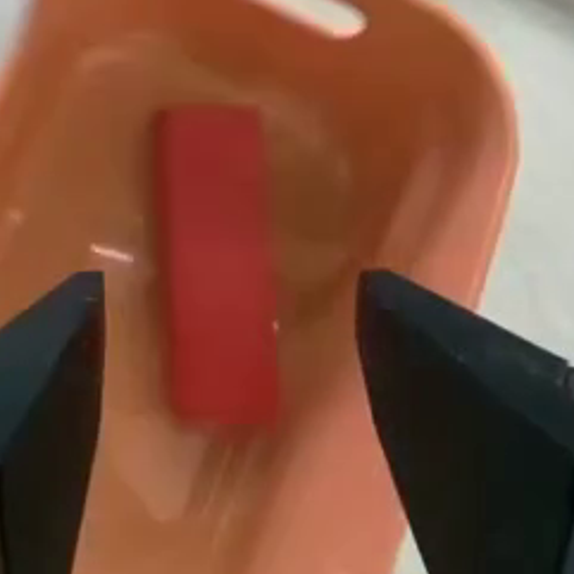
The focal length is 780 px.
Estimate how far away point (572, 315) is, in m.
0.218
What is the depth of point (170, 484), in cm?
18.8
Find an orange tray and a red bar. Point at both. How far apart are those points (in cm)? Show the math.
Orange tray: at (420, 115), depth ≈ 17.6 cm
Red bar: at (217, 294), depth ≈ 18.5 cm
Offset in the image plane ≈ 6.2 cm
Depth offset = 18.5 - 17.6 = 0.9 cm
Distance = √(offset in the image plane² + depth offset²) = √(6.2² + 0.9²) = 6.3 cm
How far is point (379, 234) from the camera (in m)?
0.190
